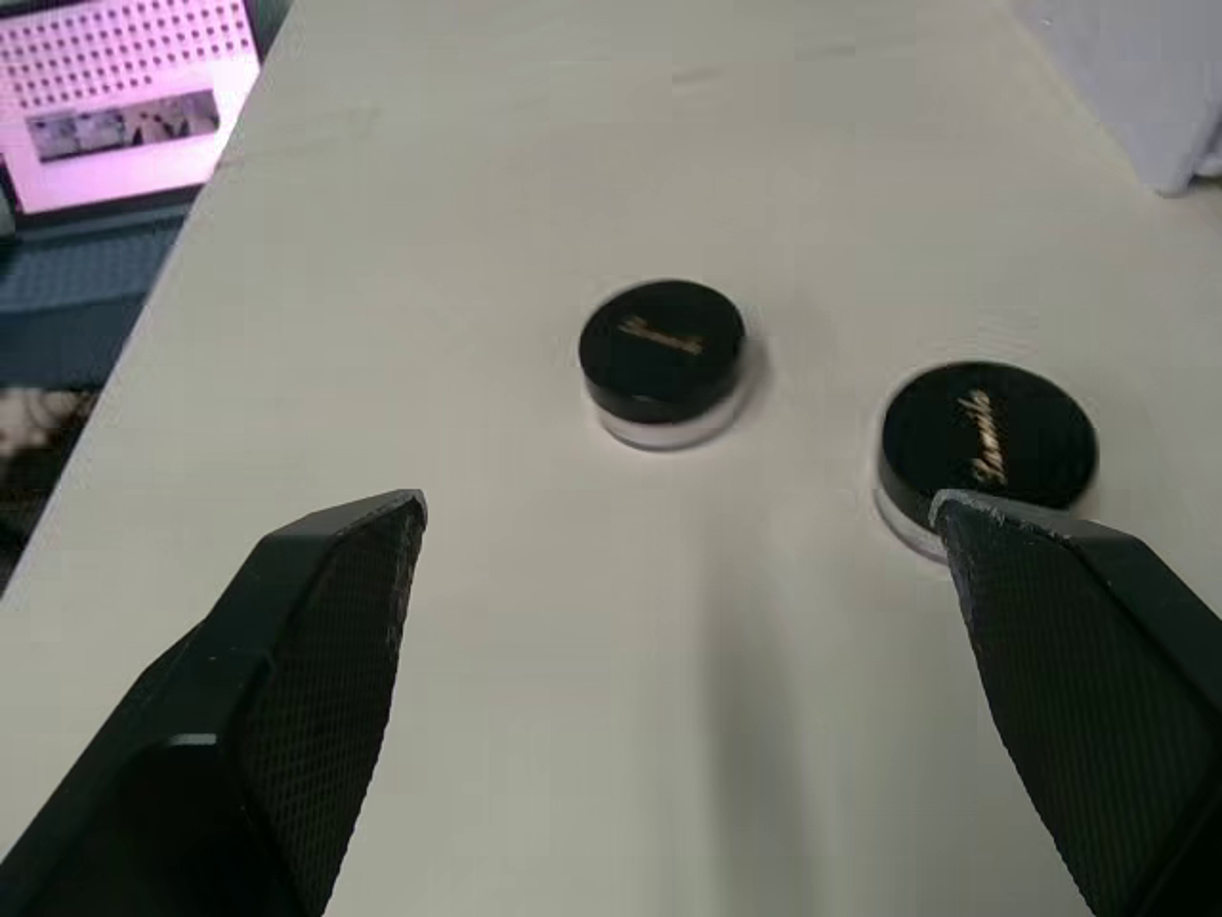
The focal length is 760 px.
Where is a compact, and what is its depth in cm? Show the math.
Pixel: (990, 428)
Edge pixels: (875, 490), (1078, 406)
Span in the image = sqrt((1078 - 875)^2 + (490 - 406)^2) = 220 px
Actual span ≈ 5.6 cm
Distance = focal length * actual span / span in the image = 760 * 5.6 / 220 = 19.3 cm
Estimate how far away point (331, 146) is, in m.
0.421
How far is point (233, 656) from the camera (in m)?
0.060
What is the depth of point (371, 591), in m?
0.081
